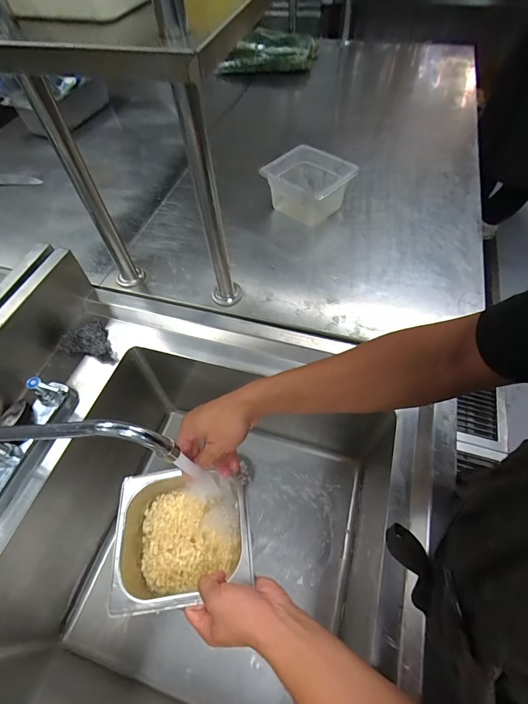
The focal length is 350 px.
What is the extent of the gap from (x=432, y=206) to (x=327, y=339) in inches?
17.50

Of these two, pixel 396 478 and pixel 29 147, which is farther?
pixel 29 147

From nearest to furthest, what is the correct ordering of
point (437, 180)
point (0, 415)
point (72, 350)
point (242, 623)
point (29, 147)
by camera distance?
1. point (242, 623)
2. point (0, 415)
3. point (72, 350)
4. point (437, 180)
5. point (29, 147)

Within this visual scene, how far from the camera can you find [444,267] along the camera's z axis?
699 mm

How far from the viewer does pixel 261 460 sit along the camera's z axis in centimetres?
83.5

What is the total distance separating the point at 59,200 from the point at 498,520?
3.692 ft

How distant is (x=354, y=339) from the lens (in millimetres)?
629

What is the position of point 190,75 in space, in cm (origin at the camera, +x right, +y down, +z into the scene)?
(-7.5, -28.4, 36.4)

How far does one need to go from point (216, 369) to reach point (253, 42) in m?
1.342

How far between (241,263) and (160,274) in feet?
0.560

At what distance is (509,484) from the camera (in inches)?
11.63

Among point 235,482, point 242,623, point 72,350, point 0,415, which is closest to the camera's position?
point 242,623

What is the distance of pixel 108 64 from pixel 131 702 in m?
0.862

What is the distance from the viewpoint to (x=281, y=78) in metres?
1.263

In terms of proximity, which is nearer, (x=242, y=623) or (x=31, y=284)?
(x=242, y=623)

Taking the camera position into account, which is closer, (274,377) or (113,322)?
(274,377)

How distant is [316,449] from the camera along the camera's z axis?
2.712ft

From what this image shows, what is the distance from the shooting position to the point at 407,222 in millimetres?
773

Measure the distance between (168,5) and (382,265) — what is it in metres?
0.516

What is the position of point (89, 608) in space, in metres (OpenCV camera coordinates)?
(-0.334, 0.491, 0.679)

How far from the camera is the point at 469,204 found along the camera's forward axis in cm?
82.1

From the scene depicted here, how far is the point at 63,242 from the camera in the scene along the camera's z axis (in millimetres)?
834

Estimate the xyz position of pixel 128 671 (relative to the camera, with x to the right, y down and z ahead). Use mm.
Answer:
(-236, 559, 620)
